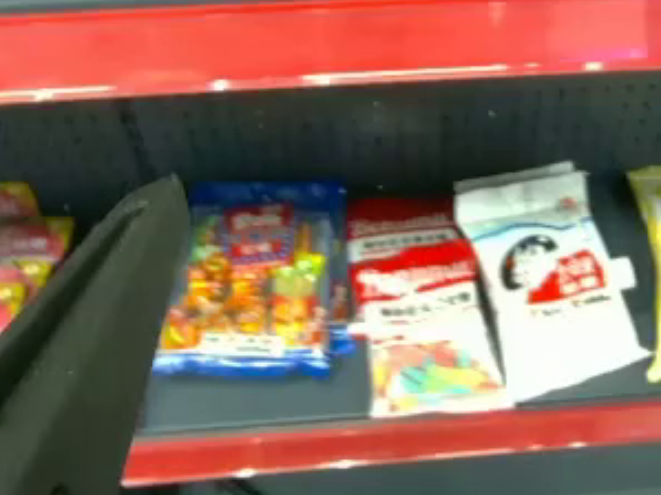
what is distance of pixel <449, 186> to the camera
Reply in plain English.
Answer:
The depth is 82 cm.
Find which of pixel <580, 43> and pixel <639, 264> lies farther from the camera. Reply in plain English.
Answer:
pixel <639, 264>
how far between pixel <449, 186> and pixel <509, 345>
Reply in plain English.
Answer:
The distance is about 23 cm.
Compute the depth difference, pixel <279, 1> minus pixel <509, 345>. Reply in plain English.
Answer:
Looks like -31 cm.
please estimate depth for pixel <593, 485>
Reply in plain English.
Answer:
96 cm or so.
